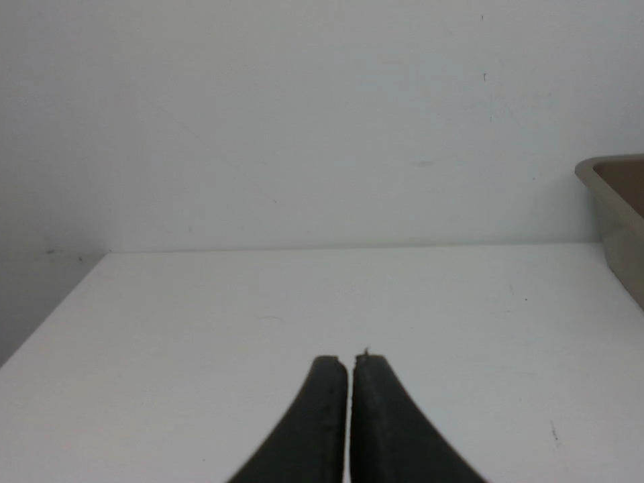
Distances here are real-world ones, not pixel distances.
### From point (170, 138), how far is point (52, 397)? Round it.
26 cm

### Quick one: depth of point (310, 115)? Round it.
56 cm

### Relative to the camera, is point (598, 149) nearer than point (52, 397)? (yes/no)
no

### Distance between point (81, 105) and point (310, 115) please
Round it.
22 cm

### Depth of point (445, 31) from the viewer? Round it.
51 cm

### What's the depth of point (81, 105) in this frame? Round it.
58 cm

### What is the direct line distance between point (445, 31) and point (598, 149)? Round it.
18 cm

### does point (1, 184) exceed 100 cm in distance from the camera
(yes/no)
no

